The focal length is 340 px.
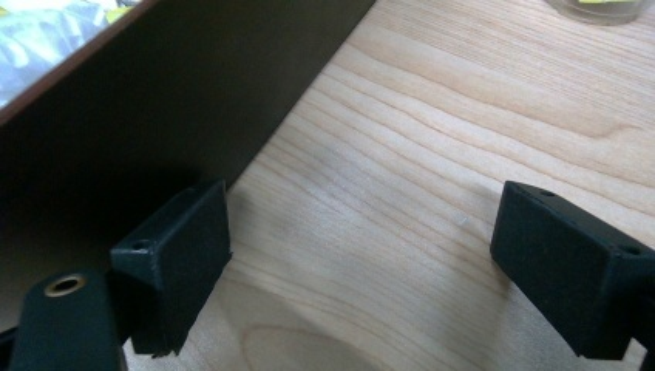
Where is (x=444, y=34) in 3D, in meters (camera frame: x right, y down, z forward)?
(0.051, -0.065, 0.145)

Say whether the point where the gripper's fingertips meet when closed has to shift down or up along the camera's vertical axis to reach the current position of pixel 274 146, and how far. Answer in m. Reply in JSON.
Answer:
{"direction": "up", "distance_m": 0.020}

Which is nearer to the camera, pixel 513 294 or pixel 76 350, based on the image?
pixel 76 350

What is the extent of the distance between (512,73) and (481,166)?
4.8 cm

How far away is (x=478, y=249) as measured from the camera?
0.101 metres

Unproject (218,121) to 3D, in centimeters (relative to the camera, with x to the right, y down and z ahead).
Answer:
(-2.8, -1.7, 8.8)

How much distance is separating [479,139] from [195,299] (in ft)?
0.339

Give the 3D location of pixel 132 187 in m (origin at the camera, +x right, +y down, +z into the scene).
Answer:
(-0.040, 0.001, 0.068)

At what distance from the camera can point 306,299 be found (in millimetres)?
95

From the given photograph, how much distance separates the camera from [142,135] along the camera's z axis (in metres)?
0.068

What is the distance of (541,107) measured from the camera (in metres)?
0.126

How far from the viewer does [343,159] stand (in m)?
0.116

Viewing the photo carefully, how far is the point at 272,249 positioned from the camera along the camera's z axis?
10.1 centimetres

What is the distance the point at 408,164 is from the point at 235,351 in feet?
0.255

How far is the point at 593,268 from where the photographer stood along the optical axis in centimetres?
6.0

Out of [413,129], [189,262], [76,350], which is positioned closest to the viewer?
[76,350]

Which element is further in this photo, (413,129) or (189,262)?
(413,129)

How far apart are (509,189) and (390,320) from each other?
1.84 inches

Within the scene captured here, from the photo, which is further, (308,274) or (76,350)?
(308,274)

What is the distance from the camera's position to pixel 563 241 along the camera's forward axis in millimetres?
67

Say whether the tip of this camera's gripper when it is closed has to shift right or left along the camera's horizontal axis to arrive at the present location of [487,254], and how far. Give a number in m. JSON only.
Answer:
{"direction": "right", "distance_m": 0.039}

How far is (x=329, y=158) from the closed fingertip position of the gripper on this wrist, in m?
0.018

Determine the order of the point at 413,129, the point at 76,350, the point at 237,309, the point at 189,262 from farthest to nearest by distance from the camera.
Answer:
the point at 413,129 → the point at 237,309 → the point at 189,262 → the point at 76,350

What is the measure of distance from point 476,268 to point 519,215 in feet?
0.082

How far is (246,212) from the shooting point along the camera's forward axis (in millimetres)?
107

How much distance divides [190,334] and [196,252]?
3.5cm

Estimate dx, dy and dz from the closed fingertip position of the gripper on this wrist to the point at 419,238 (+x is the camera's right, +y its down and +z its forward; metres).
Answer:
(0.019, 0.010, -0.010)
